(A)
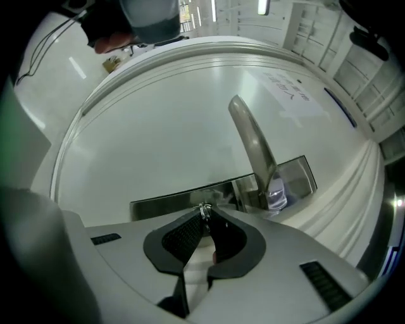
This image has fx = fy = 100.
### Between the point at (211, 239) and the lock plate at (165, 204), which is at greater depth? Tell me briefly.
the lock plate at (165, 204)

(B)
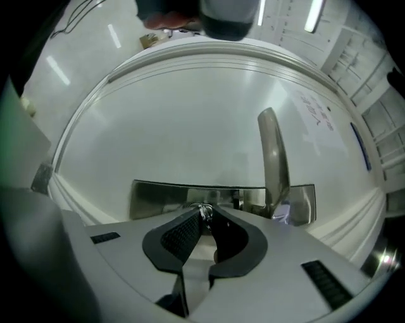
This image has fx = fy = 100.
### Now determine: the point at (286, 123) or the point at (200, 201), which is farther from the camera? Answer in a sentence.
The point at (286, 123) is further.

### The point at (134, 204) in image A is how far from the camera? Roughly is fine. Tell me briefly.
14cm.

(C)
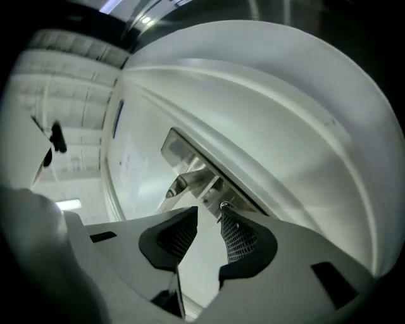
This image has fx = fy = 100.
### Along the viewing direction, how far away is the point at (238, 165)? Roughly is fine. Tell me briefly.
Looks like 11cm.

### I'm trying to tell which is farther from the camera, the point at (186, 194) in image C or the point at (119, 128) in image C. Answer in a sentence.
It's the point at (119, 128) in image C.

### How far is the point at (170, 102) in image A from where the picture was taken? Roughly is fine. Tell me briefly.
22cm.

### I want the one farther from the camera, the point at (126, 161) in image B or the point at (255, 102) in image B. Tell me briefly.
Probably the point at (255, 102) in image B.

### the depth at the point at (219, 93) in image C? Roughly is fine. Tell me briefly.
Maybe 10cm.

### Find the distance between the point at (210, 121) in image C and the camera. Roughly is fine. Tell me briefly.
Estimated at 12cm.

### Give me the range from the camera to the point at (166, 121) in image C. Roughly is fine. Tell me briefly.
23cm, roughly.

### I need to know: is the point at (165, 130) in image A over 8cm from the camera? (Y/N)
Y.

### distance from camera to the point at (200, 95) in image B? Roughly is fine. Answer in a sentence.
I'd estimate 21cm.

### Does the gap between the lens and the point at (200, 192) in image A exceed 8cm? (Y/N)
Y.

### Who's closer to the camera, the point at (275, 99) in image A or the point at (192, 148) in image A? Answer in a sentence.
The closer one is the point at (192, 148) in image A.

